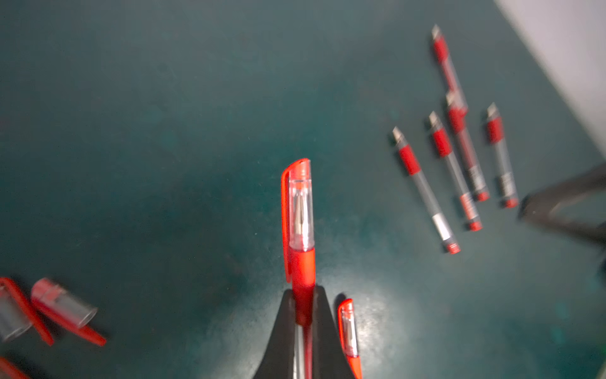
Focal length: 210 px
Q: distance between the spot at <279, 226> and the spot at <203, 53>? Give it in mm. It's about 171 mm.
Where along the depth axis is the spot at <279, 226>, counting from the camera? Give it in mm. The depth is 178 mm.
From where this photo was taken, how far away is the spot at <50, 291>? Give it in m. Around 0.128 m.
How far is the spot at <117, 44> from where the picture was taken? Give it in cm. The depth is 18.3 cm.
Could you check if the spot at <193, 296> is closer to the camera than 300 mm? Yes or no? Yes
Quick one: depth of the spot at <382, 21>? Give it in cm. Roughly 29.1 cm from the viewpoint.
